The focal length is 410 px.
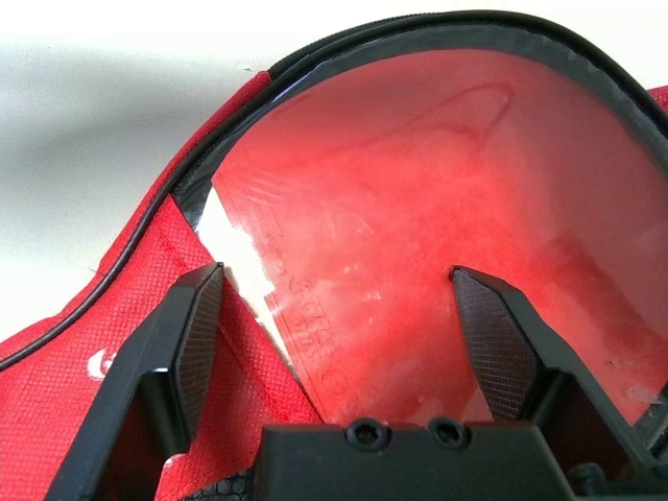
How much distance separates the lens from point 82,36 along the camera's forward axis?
0.505 feet

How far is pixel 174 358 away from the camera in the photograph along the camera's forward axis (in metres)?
0.083

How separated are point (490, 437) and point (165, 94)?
15.2cm

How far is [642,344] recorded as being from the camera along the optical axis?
5.60 inches

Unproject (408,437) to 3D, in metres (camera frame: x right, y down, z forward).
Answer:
(0.012, 0.028, 0.062)

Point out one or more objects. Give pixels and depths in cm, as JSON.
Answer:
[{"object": "ping-pong paddle", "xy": [418, 230], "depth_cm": 13.9}]

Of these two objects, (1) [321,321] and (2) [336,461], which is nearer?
(2) [336,461]

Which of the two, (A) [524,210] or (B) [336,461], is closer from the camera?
(B) [336,461]

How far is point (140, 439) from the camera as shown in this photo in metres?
0.076

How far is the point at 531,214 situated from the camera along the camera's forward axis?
0.475 ft

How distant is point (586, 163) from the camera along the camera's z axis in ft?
0.501

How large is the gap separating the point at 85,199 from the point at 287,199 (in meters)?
0.073

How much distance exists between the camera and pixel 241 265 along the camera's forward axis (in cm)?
13.7

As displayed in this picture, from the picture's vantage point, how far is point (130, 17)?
156mm

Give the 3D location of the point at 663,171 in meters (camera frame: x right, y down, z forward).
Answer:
(0.129, -0.030, 0.157)

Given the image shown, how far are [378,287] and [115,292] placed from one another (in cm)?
8.5

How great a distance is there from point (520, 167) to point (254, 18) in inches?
4.59
